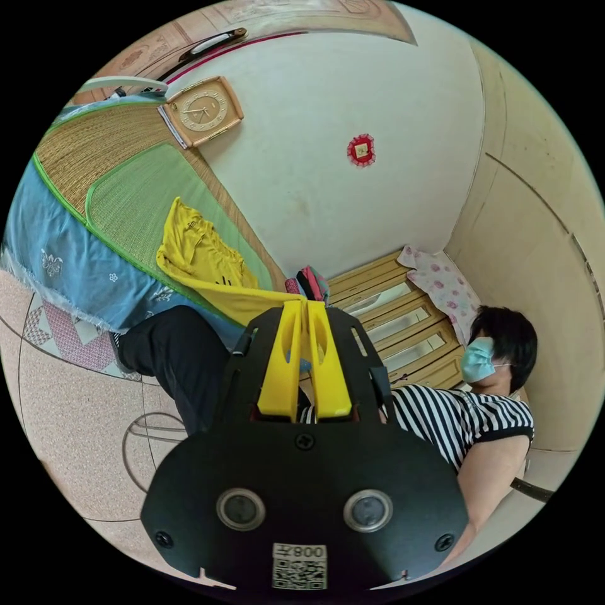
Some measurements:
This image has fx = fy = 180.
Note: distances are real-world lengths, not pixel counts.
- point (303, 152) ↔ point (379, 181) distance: 0.74 m
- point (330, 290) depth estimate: 2.25 m
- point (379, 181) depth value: 1.25 m
